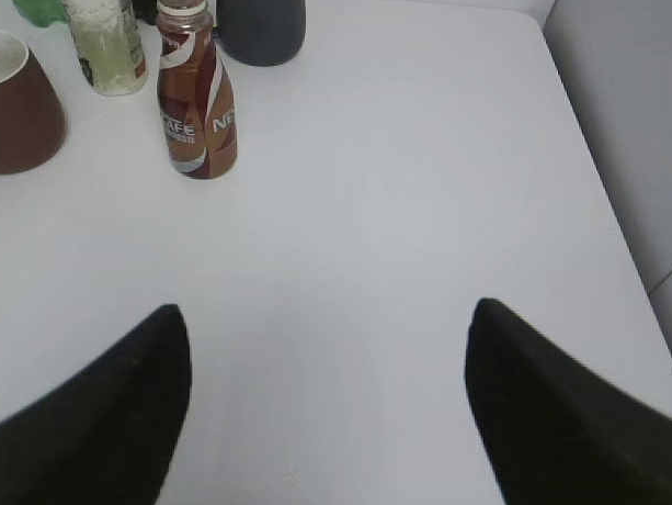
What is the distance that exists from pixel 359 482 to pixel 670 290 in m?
0.285

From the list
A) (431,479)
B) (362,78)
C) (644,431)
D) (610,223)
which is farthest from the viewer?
(362,78)

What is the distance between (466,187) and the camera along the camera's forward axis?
18.17 inches

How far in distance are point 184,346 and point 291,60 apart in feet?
1.562

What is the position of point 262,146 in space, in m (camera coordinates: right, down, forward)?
(-0.064, -0.093, 0.468)

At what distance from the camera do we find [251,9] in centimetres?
48.1

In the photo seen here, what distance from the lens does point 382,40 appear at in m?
0.576

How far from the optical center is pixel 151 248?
0.399 metres

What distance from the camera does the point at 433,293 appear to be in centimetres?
39.7

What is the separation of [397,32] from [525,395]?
562 mm

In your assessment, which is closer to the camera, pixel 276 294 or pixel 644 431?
pixel 644 431

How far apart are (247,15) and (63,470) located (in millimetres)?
487

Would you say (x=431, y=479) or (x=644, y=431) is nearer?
(x=644, y=431)

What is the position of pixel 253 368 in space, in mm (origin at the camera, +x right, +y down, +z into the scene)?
(-53, 75, 354)

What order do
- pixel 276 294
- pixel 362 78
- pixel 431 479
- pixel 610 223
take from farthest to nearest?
pixel 362 78
pixel 610 223
pixel 276 294
pixel 431 479

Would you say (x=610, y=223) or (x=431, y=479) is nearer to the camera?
(x=431, y=479)

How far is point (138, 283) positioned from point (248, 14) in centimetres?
26.7

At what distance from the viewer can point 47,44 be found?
0.524m

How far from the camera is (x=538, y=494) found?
0.089 meters

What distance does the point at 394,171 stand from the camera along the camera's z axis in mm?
464

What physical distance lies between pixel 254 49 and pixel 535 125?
28.0 centimetres

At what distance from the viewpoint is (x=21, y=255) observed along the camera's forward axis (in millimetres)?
386

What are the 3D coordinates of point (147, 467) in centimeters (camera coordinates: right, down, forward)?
(-3.3, 3.8, 9.7)
